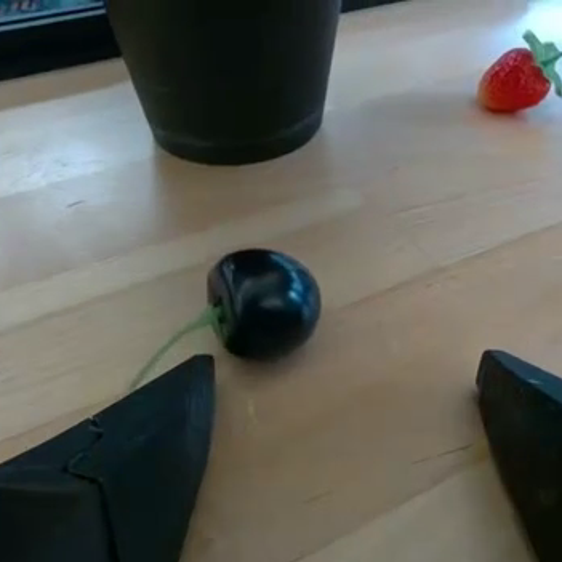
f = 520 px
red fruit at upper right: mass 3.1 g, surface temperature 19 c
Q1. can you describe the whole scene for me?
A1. a dark, shiny cherry-like fruit with a green stem sits on a light wooden surface between two black gripper fingers. behind it is a black pot or cup that's cut off by the top of the photo, and a red strawberry with green leaves is over at the upper right.

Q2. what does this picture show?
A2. it shows a gripper's two black fingers near a dark round fruit on a wooden surface, with a black container and a strawberry further back.

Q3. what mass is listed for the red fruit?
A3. its mass is listed as 3.1 g.

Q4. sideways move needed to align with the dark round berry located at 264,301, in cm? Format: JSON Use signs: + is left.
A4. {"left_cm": 1.5}

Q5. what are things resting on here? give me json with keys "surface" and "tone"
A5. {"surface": "wood", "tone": "light"}

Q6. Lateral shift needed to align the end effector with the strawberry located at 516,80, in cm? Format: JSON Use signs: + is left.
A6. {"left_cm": -7.9}

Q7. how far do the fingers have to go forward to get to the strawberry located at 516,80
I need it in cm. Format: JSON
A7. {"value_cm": 12.3}

